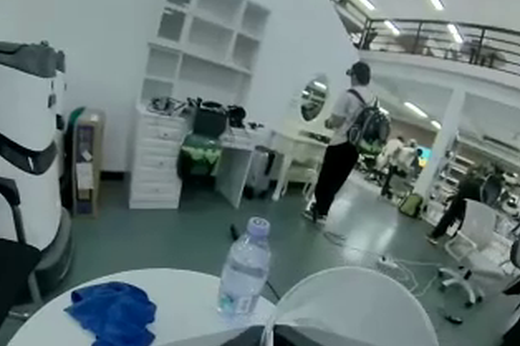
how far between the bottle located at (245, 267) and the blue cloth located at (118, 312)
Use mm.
around 197 mm

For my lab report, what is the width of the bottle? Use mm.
around 63 mm

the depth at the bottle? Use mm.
around 349 mm

